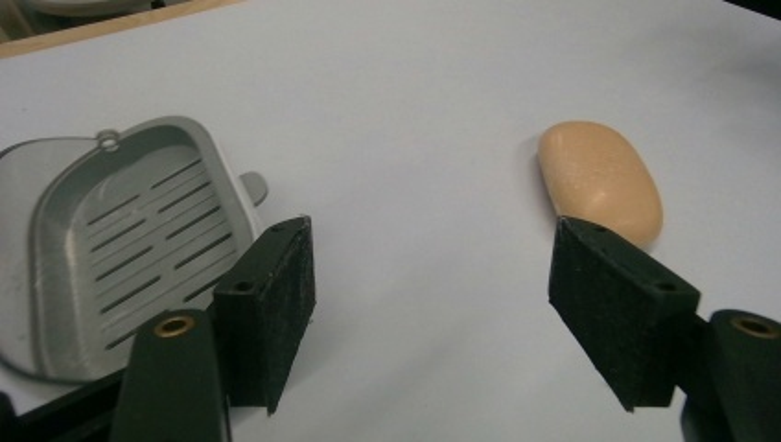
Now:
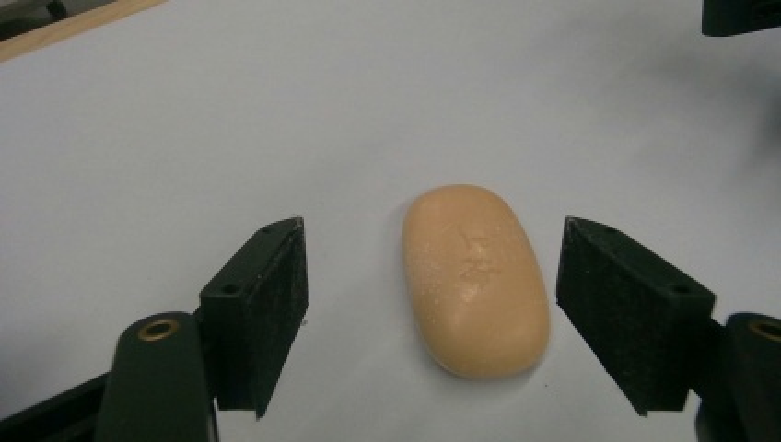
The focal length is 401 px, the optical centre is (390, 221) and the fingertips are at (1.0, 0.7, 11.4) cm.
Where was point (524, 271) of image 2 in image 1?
[642, 175]
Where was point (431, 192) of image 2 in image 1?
[560, 124]
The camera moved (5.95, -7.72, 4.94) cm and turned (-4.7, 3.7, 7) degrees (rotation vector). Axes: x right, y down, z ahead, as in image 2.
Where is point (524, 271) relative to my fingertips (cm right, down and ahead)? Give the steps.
Same point in image 1: (642, 175)
Lens distortion: small
With the camera's turn undone = (642, 175) rotated by (4.7, -3.7, -7) degrees = (602, 115)
Disparity in y = 115 - 271 = -156 px
Pixels from centre = 115 - 221 = -106 px
Depth = (focal length · move down - pixels from centre · move ahead) / disparity = (401 · (-7.72) - (-106) · 4.94) / (-156) = (-3095.72 - (-523.64)) / (-156) = -2572.08 / (-156) = 16.5 cm
Right of the camera = (x - centre x) · depth / focal length = (524 - 390) · 16.5 / 401 = 5.5 cm
Down from the camera = (y - centre y) · depth / focal length = (271 - 221) · 16.5 / 401 = 2.1 cm
From the fingertips = (right, down, depth) - fingertips = (5.5, 2.1, 16.5) - (1.0, 0.7, 11.4) = (4.5, 1.4, 5.1) cm
Between the fingers? no
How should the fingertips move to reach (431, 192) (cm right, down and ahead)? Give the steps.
Same point in image 1: (560, 124)
Lens distortion: small
With the camera's turn undone = (560, 124) rotated by (4.7, -3.7, -7) degrees = (519, 73)
Disparity in y = 73 - 192 = -119 px
Pixels from centre = 73 - 221 = -148 px
Depth = (focal length · move down - pixels from centre · move ahead) / disparity = (401 · (-7.72) - (-148) · 4.94) / (-119) = (-3095.72 - (-731.12)) / (-119) = -2364.6 / (-119) = 19.9 cm
Right of the camera = (x - centre x) · depth / focal length = (431 - 390) · 19.9 / 401 = 2.0 cm
Down from the camera = (y - centre y) · depth / focal length = (192 - 221) · 19.9 / 401 = -1.4 cm
From the fingertips = (right, down, depth) - fingertips = (2.0, -1.4, 19.9) - (1.0, 0.7, 11.4) = (1.0, -2.1, 8.5) cm
Between the fingers? no
